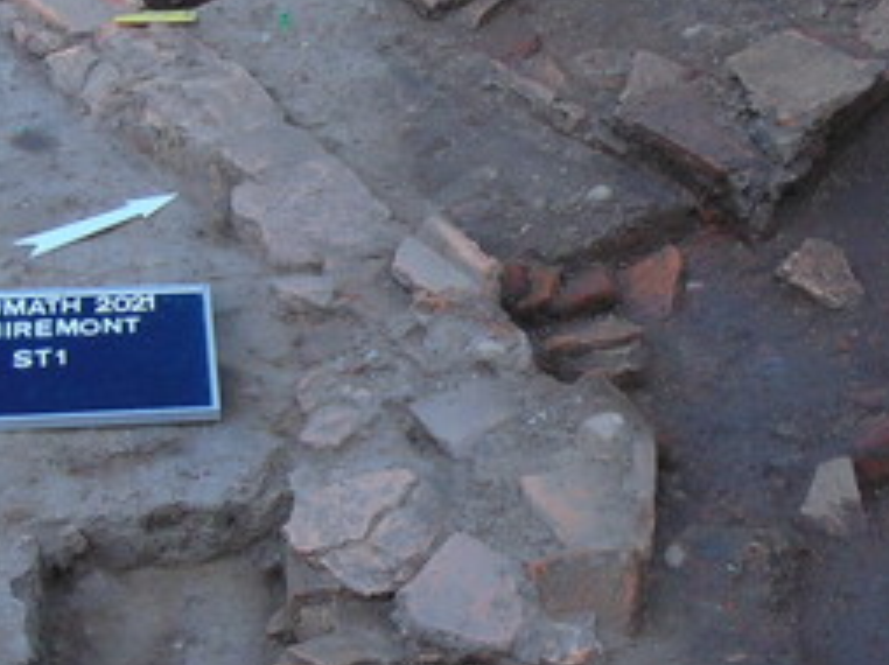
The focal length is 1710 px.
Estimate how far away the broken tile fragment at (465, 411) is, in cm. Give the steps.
Opposite edges: (427, 437), (505, 380)
Real size ≈ 16.3 cm
Size in pixels = sqrt((505 - 427)^2 + (437 - 380)^2) = 97 px
Depth = focal length * real size / size in pixels = 1710 * 16.3 / 97 = 287.4 cm
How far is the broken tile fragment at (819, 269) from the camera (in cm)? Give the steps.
Opposite edges: (786, 254), (861, 299)
Real size ≈ 16.7 cm
Size in pixels = sqrt((861 - 786)^2 + (299 - 254)^2) = 87 px
Depth = focal length * real size / size in pixels = 1710 * 16.7 / 87 = 328.2 cm
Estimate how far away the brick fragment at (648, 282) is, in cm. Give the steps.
Opposite edges: (662, 247), (662, 318)
Real size ≈ 13.8 cm
Size in pixels = 318 - 247 = 71 px
Depth = focal length * real size / size in pixels = 1710 * 13.8 / 71 = 332.4 cm
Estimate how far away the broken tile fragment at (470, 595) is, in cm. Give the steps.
Opposite edges: (394, 603), (528, 603)
Real size ≈ 20.2 cm
Size in pixels = 528 - 394 = 134 px
Depth = focal length * real size / size in pixels = 1710 * 20.2 / 134 = 257.8 cm
